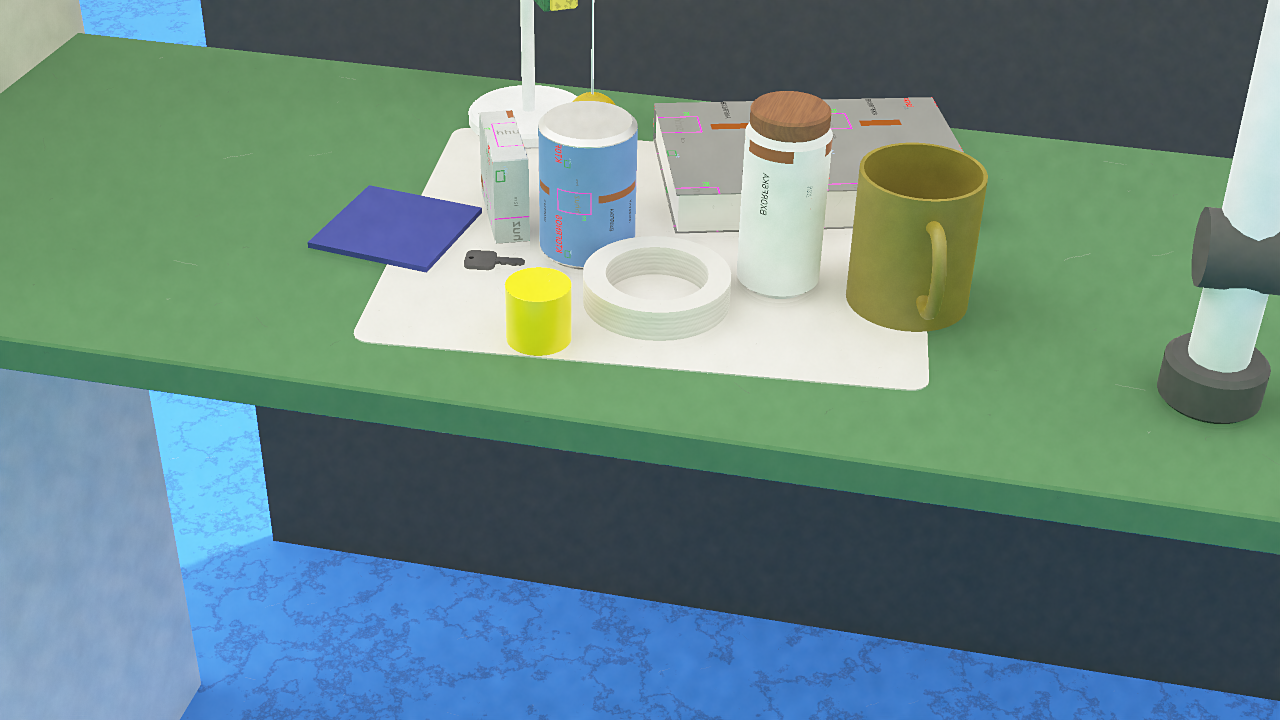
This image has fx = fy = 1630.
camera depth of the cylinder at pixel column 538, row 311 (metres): 1.12
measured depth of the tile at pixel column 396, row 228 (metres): 1.28
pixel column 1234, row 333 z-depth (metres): 1.07
